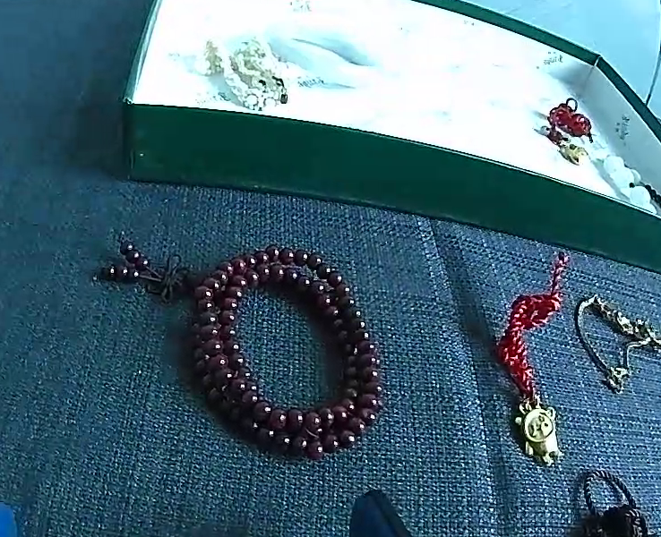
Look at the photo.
larger camera distance the green tray @ (x=401, y=178) or the spot at pixel (x=29, y=394): green tray @ (x=401, y=178)
deeper of the spot at pixel (x=347, y=33) and the spot at pixel (x=273, y=536): spot at pixel (x=347, y=33)
est. distance the spot at pixel (x=97, y=319) to the green tray @ (x=401, y=178) (inches): 4.9
